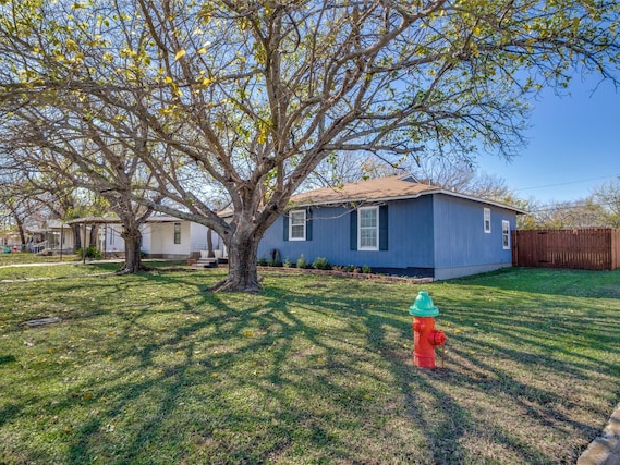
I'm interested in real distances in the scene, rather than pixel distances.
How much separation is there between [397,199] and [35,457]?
11.1 m

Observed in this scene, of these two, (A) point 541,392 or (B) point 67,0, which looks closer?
(A) point 541,392

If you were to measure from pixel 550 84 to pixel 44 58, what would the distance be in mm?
7939

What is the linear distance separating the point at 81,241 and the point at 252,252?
27.1m

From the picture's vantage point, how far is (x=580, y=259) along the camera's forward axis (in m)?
15.5

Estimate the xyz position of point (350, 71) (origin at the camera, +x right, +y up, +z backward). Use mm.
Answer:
(687, 2779, -6134)

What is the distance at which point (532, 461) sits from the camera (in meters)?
2.25

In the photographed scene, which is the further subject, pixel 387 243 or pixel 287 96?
pixel 387 243

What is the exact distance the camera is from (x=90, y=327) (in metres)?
5.39

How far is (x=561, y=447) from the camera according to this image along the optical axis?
2416 mm

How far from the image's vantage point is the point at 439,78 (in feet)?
22.1

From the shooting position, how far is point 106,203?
41.6ft

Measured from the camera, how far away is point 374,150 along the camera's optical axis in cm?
712

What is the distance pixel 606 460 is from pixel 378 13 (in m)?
6.65

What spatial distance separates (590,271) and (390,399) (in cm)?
1563

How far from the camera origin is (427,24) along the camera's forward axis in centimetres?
486

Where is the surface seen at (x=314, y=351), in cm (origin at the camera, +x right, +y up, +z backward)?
(5, -140, -420)

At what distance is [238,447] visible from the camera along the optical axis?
2.29 m

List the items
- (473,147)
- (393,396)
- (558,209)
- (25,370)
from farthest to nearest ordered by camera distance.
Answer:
1. (558,209)
2. (473,147)
3. (25,370)
4. (393,396)

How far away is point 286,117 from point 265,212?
222cm

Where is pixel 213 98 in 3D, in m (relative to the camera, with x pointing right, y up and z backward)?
(-2.23, 3.07, -8.07)

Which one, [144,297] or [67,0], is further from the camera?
[144,297]

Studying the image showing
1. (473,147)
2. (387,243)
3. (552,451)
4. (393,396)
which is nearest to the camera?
(552,451)
